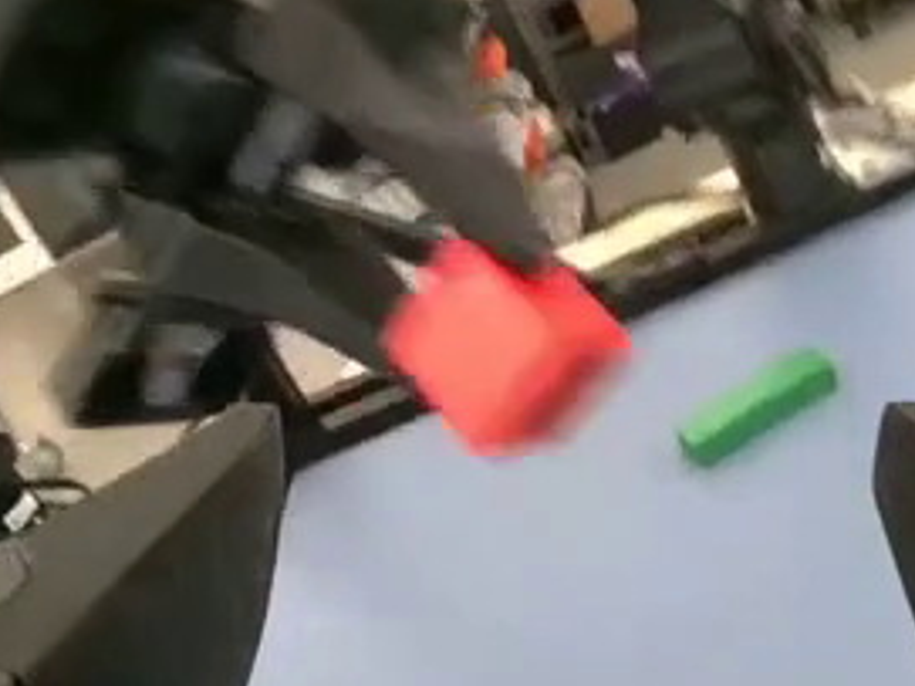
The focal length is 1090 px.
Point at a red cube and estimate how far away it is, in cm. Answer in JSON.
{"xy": [511, 349], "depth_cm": 21.0}
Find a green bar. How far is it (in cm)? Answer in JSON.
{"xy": [761, 407], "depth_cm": 47.6}
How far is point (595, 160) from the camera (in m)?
3.460
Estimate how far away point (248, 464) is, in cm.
9.1
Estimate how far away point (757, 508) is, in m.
0.435
